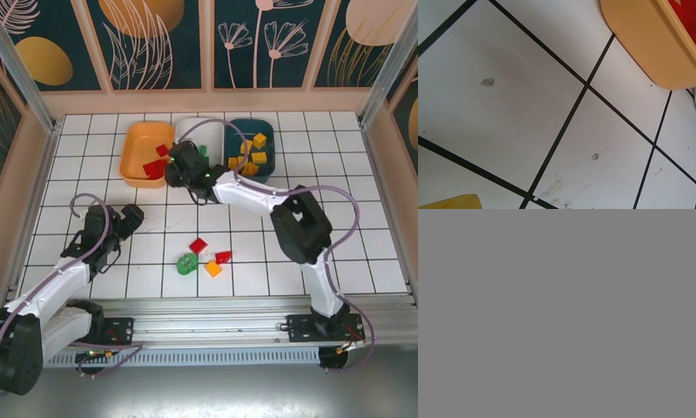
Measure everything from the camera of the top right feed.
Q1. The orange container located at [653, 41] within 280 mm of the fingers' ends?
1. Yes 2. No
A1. 1

